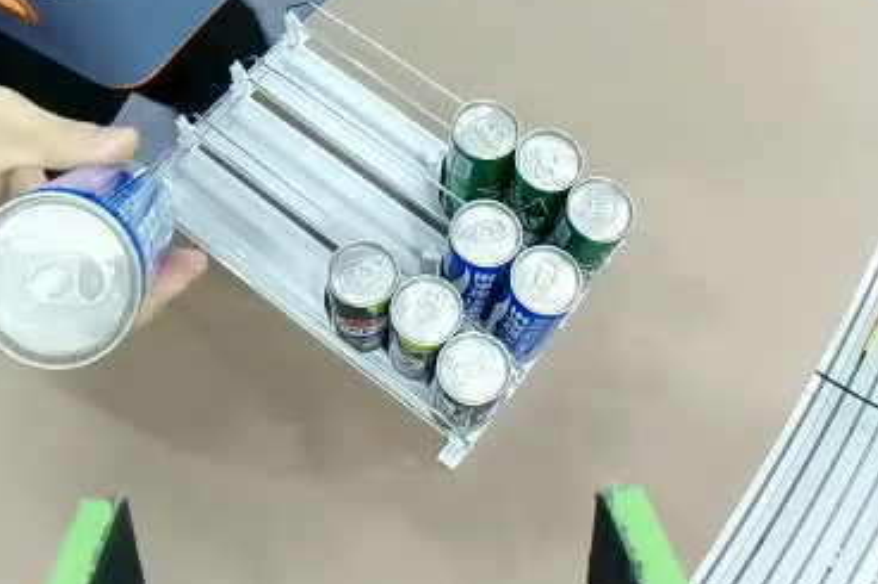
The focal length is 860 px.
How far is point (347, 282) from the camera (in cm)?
60.5
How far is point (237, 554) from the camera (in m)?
0.651
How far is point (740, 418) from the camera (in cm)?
69.3
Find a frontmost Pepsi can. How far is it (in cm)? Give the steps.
Position in the image: (545, 272)
Endpoints: (509, 293), (565, 314)
Span in the image = sqrt((565 - 509)^2 + (314 - 293)^2) = 60 px
True span ≈ 4.2 cm
Distance from the camera = focal length * true span / span in the image = 860 * 4.2 / 60 = 60.2 cm
